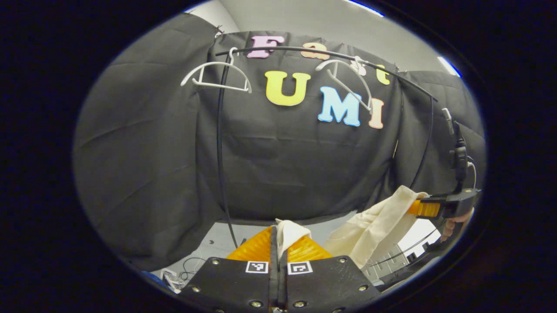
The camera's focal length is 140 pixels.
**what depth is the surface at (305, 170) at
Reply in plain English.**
Roughly 101.9 cm from the viewpoint.

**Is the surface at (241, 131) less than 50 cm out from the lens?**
no

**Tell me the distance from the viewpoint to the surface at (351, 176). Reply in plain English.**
About 105.7 cm.

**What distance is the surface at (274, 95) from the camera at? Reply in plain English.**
Roughly 88.1 cm.

